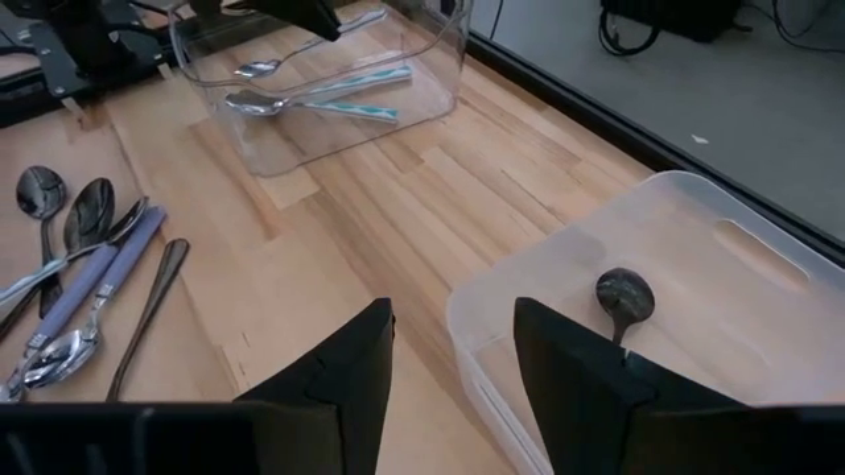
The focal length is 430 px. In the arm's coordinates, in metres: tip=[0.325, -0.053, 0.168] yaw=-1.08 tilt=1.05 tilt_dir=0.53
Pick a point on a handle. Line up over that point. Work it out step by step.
Handle: at (98, 263)
Where the gripper would land: (457, 468)
Offset right in the image ≈ -0.285 m
Offset up in the image ≈ 0.149 m
Image right, in the arm's axes = (cos(yaw), sin(yaw)) = (cos(-1.08), sin(-1.08)) = (0.471, -0.882)
Image up, in the arm's axes = (-sin(yaw), cos(yaw)) = (0.882, 0.471)
Move = offset right × image right + offset up × image up = -0.285 × (0.471, -0.882) + 0.149 × (0.882, 0.471) = (-0.003, 0.322) m
Goal = tip + move = (0.325, -0.053) + (-0.003, 0.322) = (0.322, 0.269) m
Length of the move = √((-0.003)² + 0.322²) = 0.322 m
Lined up to begin with (within 0.02 m)? 0.322 ≥ 0.02, so no
